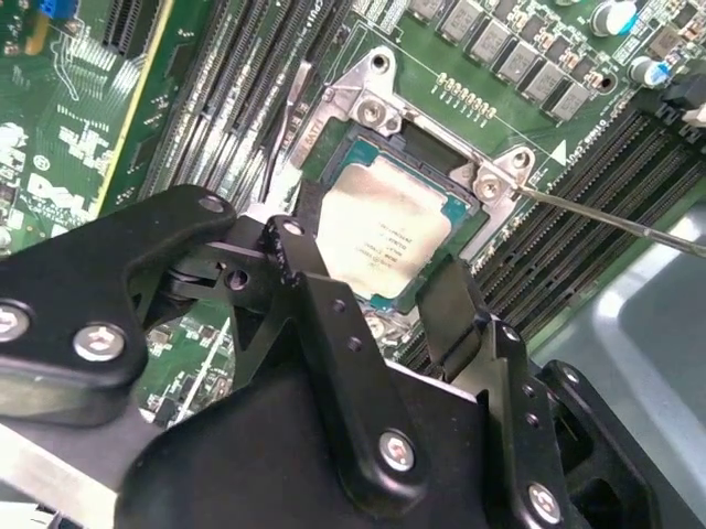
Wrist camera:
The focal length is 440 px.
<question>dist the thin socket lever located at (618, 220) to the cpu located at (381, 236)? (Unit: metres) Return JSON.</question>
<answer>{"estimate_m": 0.07}</answer>
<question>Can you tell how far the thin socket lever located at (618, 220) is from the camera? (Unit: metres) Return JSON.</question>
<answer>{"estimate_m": 0.11}</answer>
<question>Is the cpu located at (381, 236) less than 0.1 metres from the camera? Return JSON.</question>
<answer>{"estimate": false}</answer>
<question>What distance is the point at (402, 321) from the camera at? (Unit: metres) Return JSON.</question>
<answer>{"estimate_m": 0.18}</answer>
